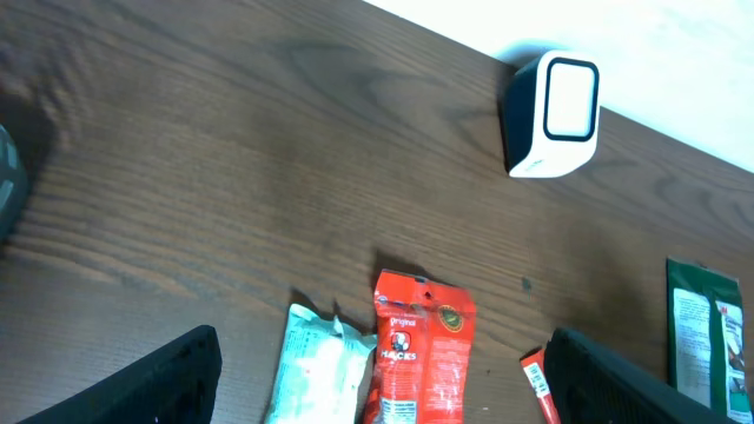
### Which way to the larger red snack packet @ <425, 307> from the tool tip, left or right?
Hmm, right.

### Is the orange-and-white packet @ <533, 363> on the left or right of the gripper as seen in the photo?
The answer is right.

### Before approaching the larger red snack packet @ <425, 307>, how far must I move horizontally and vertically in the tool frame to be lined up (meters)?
It's 0.04 m to the right and 0.16 m down in the gripper's frame.

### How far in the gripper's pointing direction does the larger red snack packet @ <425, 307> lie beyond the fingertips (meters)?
Still 0.21 m.

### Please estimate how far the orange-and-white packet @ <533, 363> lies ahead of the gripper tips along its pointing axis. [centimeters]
23 cm more.

